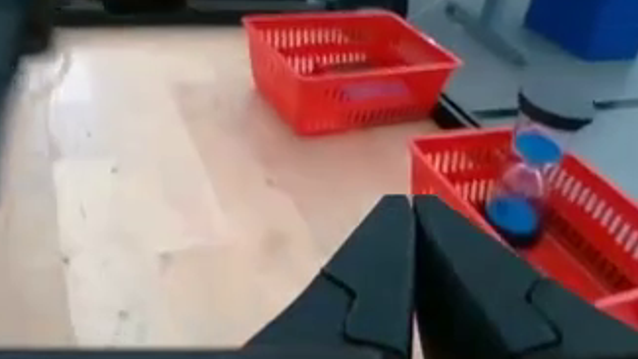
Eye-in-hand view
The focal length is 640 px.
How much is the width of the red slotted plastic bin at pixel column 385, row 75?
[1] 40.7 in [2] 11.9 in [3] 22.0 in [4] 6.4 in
[4] 6.4 in
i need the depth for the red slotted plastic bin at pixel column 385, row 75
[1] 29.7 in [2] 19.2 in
[2] 19.2 in
